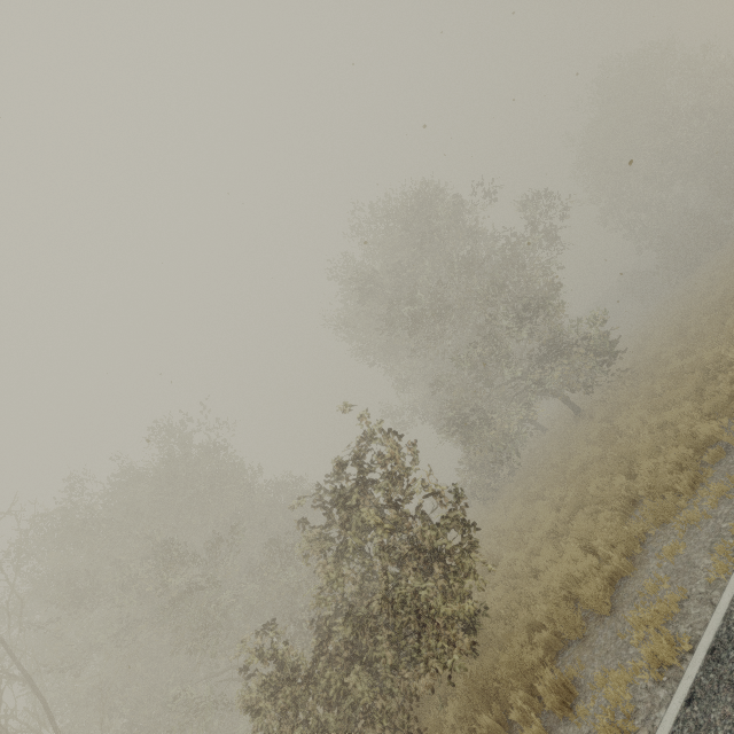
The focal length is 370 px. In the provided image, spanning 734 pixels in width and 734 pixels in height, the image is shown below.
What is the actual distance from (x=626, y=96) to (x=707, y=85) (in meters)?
5.42

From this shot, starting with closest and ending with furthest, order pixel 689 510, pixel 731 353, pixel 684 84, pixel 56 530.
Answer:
pixel 689 510 < pixel 731 353 < pixel 56 530 < pixel 684 84

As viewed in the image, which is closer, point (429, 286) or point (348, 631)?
point (348, 631)

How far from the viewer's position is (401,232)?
23078 mm

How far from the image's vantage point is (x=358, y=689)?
7234mm

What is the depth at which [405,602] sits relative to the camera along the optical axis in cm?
745

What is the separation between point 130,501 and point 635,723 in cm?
2037

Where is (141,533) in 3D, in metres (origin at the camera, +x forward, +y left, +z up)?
(16.20, 9.95, -7.37)

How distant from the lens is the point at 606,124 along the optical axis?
105 ft

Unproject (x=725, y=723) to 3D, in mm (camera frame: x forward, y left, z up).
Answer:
(3242, -3166, -3146)

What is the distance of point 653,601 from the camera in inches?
215

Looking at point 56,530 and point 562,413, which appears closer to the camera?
point 56,530

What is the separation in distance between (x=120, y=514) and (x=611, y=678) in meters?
20.2

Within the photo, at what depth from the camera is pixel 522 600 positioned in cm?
841

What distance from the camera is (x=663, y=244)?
1291 inches

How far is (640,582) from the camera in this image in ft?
19.8

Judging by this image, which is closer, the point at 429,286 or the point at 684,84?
the point at 429,286

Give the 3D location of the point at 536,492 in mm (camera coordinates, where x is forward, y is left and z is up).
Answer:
(14836, -6838, -5077)

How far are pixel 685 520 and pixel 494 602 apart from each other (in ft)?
15.2

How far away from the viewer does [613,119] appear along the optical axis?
32.1 m

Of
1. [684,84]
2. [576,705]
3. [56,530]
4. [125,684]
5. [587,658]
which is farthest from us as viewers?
[684,84]
